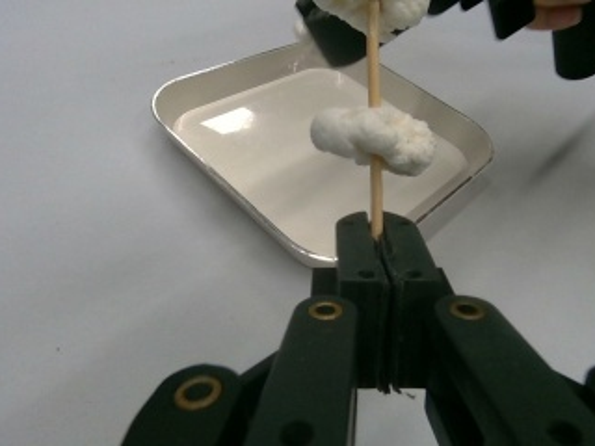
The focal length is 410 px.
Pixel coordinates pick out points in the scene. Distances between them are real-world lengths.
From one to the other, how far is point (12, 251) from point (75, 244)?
2.2 centimetres

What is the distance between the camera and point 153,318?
156 mm

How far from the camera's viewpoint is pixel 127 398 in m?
0.14

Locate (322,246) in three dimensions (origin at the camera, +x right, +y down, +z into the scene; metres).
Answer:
(0.012, 0.011, 0.185)

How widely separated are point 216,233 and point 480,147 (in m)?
0.16

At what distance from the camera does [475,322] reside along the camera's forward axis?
2.49 inches

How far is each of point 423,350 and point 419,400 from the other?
3.31 inches

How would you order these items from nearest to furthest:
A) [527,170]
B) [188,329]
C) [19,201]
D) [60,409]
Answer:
[60,409] < [188,329] < [19,201] < [527,170]

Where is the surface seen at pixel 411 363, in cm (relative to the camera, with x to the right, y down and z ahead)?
(2.2, 2.7, 7.6)

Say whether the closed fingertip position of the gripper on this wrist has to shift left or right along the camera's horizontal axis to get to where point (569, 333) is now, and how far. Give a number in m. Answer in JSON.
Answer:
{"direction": "right", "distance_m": 0.102}

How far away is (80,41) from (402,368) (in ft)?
0.97

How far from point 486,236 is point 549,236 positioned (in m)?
0.04

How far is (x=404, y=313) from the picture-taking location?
0.244 ft

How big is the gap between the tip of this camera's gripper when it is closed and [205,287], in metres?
0.08

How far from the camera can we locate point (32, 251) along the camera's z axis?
0.556 feet

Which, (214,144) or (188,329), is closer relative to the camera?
(188,329)

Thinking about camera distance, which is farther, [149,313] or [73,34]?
[73,34]

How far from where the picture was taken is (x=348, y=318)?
0.07 metres

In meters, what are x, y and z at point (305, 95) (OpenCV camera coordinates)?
(0.006, -0.083, 0.262)

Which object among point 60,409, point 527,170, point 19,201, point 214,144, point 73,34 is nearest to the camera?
point 60,409

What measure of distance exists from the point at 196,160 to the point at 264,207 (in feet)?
0.13

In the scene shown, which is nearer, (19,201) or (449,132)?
(19,201)

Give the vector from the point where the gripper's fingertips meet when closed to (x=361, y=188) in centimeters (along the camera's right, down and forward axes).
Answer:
(1.5, -2.6, 10.0)

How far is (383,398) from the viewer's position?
0.14m

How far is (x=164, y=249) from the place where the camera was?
0.18 meters

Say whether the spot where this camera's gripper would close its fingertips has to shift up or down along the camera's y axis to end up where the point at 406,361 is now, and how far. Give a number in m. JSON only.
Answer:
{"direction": "down", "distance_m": 0.019}

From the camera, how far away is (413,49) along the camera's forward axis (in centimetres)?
33.5
